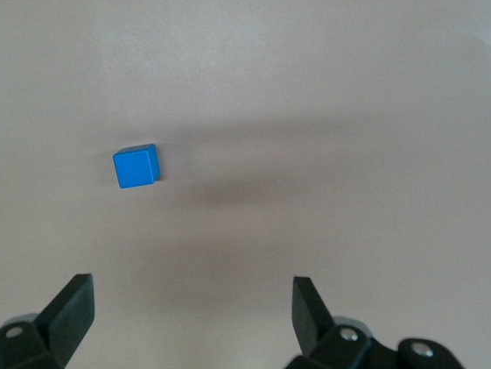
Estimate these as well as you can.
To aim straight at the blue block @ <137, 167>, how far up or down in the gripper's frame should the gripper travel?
Up 1.4 cm.

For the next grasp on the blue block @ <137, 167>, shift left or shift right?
Left.

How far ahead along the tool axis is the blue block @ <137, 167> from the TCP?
30.8 cm.

